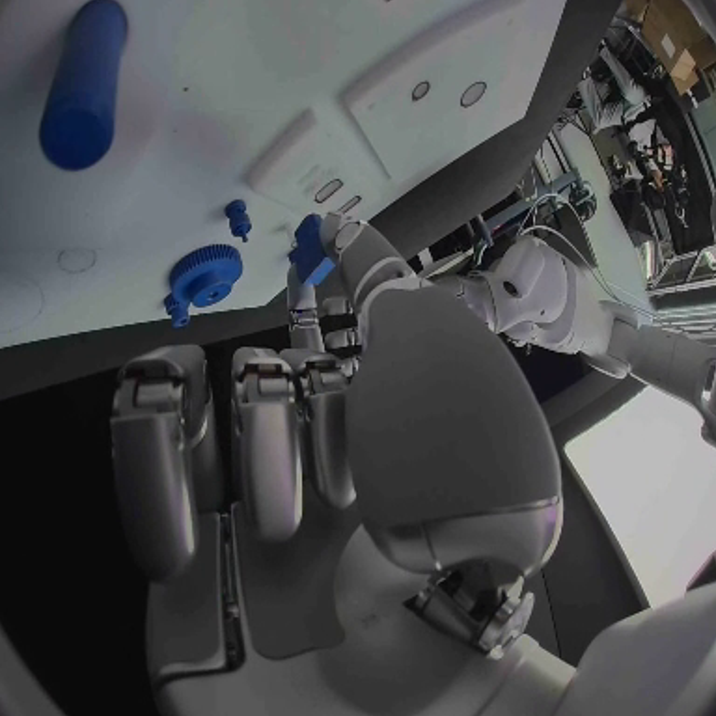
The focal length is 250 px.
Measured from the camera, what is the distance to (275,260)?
239mm

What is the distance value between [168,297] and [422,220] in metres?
0.367

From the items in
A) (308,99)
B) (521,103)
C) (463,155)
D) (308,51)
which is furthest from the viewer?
(463,155)

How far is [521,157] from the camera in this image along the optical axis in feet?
0.985

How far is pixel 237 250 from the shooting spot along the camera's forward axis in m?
0.182

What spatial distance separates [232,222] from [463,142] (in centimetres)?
20.9

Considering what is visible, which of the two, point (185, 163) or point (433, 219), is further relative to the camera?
point (433, 219)

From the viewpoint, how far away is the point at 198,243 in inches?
5.74

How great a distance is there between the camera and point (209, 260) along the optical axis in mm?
157

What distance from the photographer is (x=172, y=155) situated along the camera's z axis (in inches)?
3.06

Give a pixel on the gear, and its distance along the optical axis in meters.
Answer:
[207, 273], 0.165 meters

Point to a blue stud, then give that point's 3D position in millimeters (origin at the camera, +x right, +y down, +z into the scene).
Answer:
(237,217), at (-75, -68, 134)

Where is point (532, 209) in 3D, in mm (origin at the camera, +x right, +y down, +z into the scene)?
(982, -638, 1095)

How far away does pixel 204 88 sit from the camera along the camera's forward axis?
0.203 ft

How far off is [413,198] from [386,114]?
17.6cm

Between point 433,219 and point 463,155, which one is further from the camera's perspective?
point 433,219

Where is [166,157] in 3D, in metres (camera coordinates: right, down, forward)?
(-0.085, -0.068, 0.076)

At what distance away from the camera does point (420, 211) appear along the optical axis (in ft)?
1.100

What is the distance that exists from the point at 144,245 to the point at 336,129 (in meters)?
0.130

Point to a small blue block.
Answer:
(312, 247)
